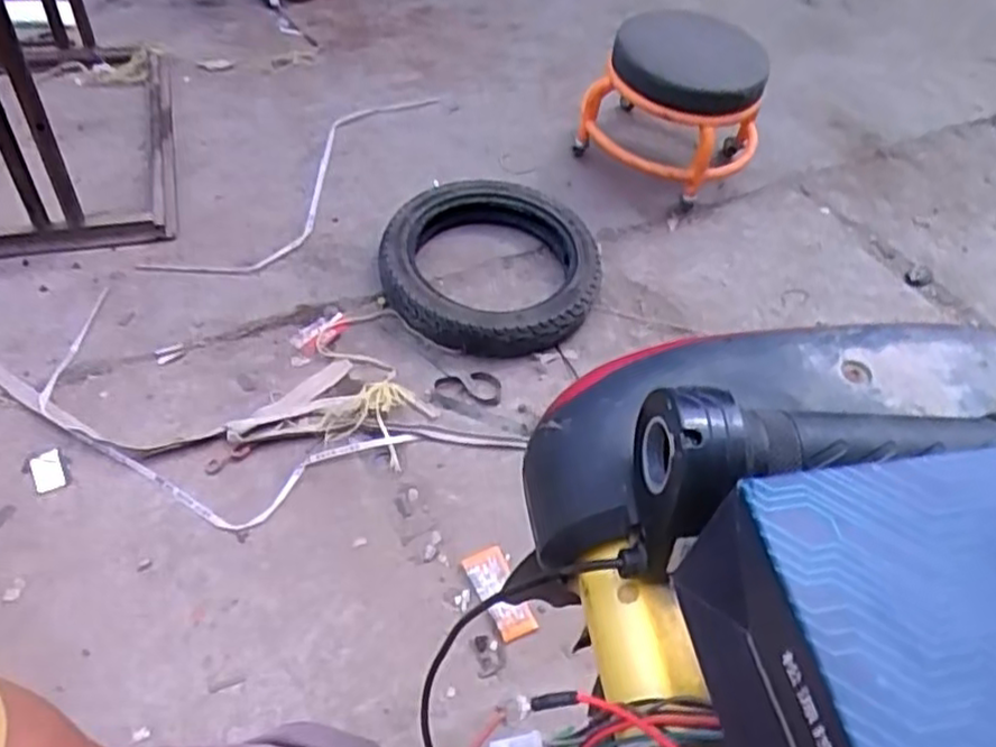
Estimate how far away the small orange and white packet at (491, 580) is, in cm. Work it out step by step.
Opposite edges: (479, 550), (523, 637)
Actual size ≈ 11.5 cm
Size in the image = √((523 - 479)² + (637 - 550)²) = 97 px
Focal length ≈ 760 px
Depth = focal length × actual size / size in the image = 760 × 11.5 / 97 = 90.1 cm
